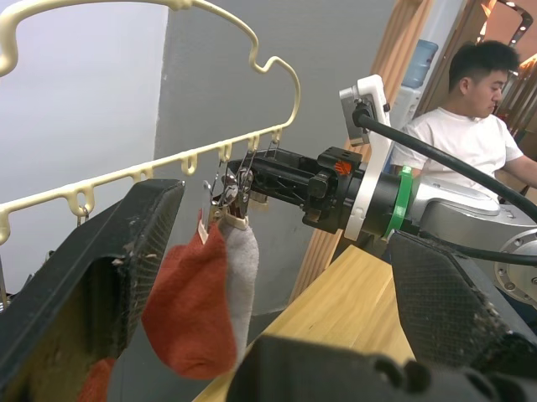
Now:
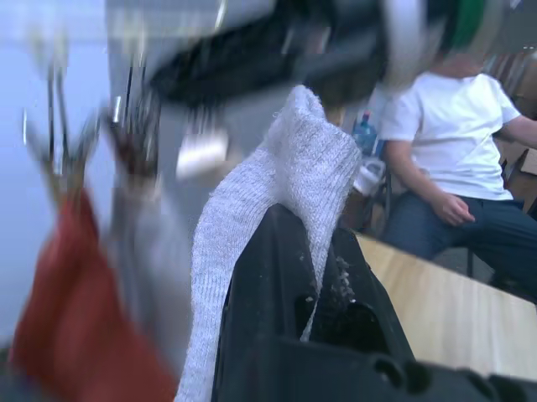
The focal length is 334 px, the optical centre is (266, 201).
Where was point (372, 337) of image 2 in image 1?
on the gripper
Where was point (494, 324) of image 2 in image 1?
hidden
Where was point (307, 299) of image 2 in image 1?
on the gripper
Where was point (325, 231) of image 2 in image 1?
moved
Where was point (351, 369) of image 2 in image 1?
on the gripper
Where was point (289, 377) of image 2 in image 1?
on the gripper
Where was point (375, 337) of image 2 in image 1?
on the gripper
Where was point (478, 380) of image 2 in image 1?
on the gripper
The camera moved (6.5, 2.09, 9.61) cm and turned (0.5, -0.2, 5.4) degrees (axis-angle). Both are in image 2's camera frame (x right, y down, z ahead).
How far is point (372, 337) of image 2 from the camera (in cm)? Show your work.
Same point in image 1: it moves with the camera, so can't triangulate
Estimated depth ≈ 6.0 cm
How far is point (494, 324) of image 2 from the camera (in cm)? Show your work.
Same point in image 1: hidden, so can't triangulate
Estimated depth ≈ 41.3 cm
